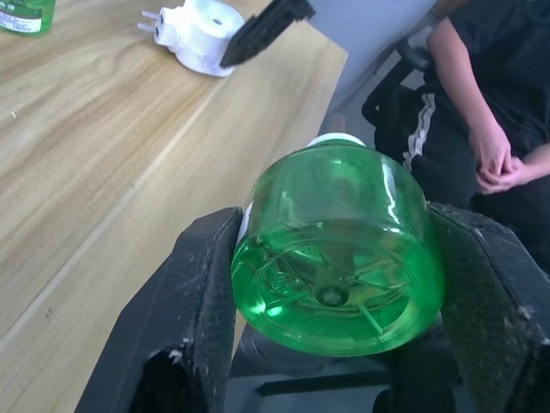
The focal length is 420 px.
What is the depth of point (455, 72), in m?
0.899
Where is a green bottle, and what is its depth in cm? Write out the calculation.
Location: (337, 274)
Opposite edges: (308, 146), (353, 354)
Apparent size = sqrt((353 - 308)^2 + (354 - 146)^2) = 213 px
Real size: about 4.8 cm
Depth = focal length * real size / apparent size = 420 * 4.8 / 213 = 9.5 cm
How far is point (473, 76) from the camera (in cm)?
90.0
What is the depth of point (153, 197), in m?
0.275
